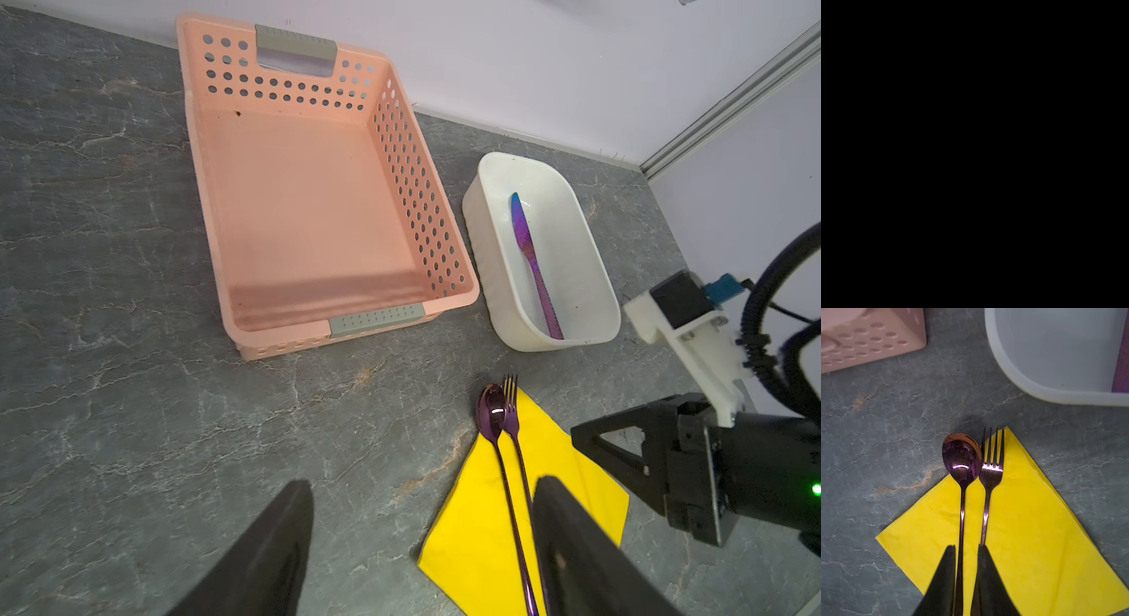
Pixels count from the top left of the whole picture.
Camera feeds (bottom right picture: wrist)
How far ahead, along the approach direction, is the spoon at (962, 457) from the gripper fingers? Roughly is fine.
roughly 0.08 metres

